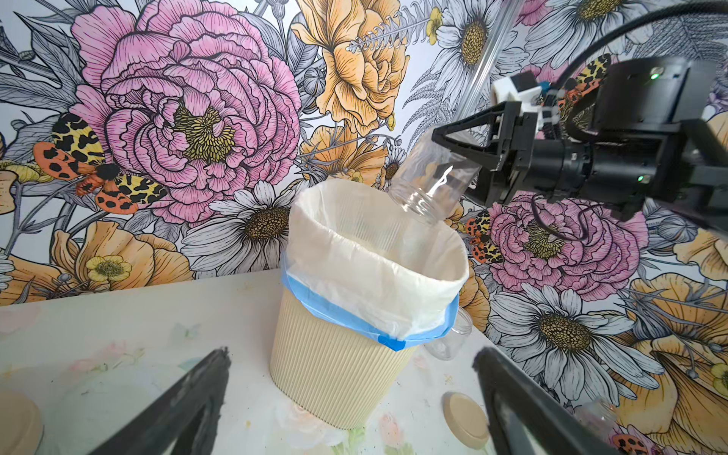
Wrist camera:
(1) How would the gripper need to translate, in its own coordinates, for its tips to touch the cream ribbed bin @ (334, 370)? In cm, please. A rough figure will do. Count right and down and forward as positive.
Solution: (-3, +24, +16)
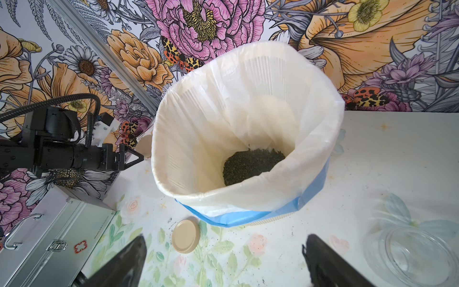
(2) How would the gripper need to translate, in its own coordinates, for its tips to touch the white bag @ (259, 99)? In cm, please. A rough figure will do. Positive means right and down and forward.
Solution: (+7, -2, +30)
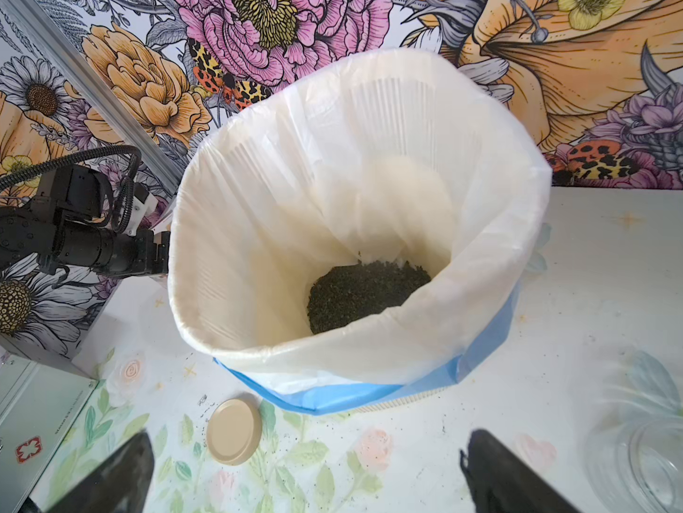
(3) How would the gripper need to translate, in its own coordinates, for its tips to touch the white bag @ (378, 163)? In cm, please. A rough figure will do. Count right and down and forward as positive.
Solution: (+7, -2, +30)
